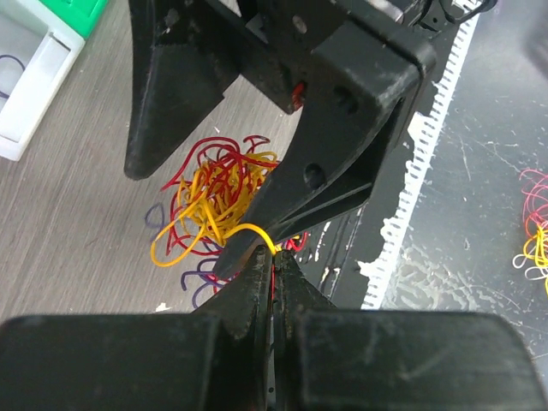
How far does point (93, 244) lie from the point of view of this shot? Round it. roughly 14 in
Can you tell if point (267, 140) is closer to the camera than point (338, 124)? nope
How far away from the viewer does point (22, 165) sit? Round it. roughly 13 in
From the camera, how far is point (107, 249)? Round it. roughly 14 in
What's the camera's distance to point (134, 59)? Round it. roughly 6 in
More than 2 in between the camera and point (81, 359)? nope
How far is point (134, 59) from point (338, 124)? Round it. roughly 4 in
